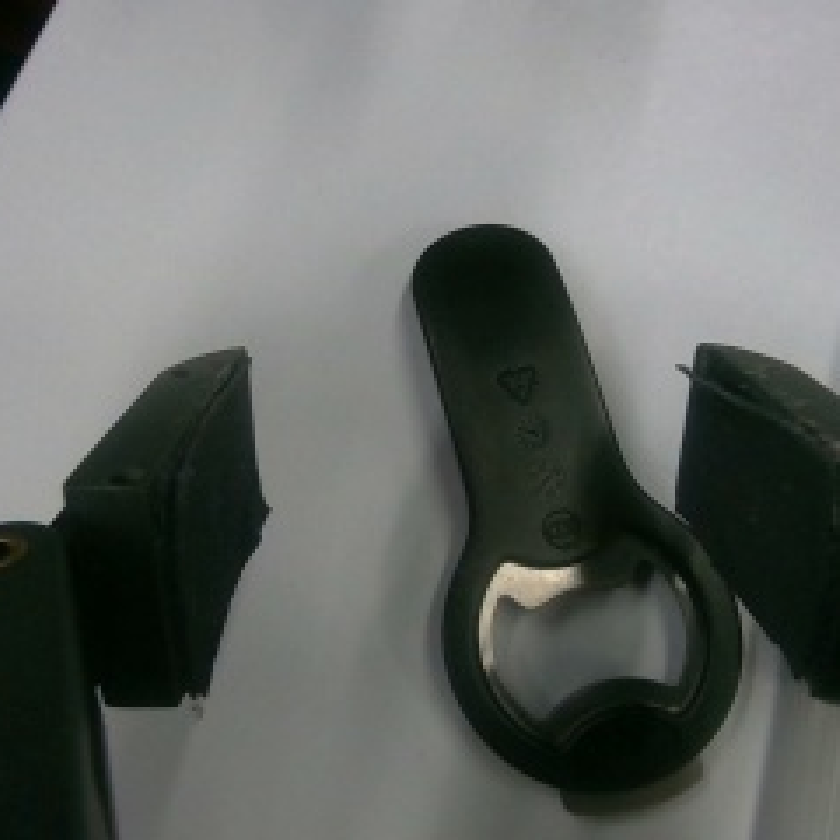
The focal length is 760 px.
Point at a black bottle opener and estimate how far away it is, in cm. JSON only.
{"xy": [568, 530], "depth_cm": 11.9}
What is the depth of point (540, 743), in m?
0.11
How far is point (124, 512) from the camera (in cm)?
6.9
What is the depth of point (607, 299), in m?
0.14
